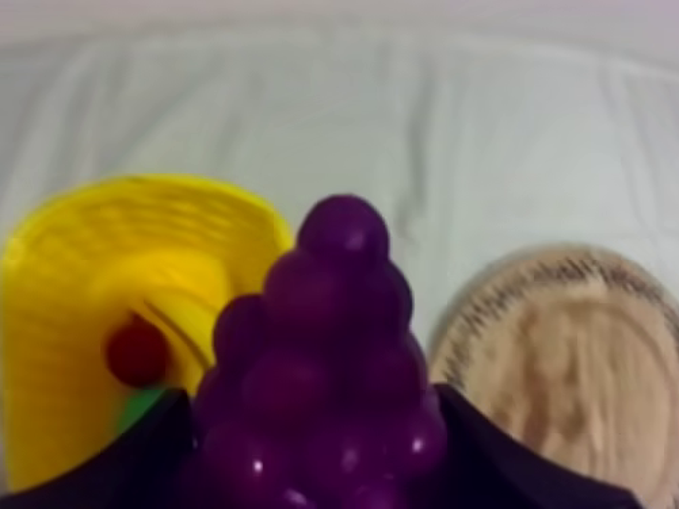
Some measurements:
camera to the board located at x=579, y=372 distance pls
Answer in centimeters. 43.7 centimeters.
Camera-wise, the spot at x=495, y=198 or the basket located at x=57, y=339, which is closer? The basket located at x=57, y=339.
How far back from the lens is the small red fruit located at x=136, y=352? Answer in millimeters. 367 millimeters.
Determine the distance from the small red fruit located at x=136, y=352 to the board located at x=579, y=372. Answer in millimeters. 381 millimeters.
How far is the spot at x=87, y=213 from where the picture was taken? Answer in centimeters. 32.4 centimeters.
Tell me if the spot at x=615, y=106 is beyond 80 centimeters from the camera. No.
